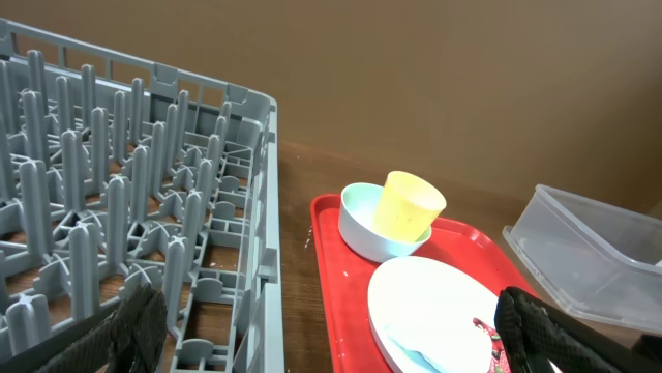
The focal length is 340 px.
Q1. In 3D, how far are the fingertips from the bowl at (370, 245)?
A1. It's 29 centimetres.

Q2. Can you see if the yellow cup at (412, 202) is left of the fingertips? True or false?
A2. False

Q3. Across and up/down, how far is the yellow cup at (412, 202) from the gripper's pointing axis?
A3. Shift 9 centimetres right and 10 centimetres down.

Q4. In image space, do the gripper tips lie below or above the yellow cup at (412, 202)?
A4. In the picture, the gripper tips are below the yellow cup at (412, 202).

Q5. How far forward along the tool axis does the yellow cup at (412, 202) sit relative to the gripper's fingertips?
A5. Around 25 centimetres to go.

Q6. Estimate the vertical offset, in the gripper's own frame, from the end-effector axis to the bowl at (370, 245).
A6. Shift 15 centimetres down.

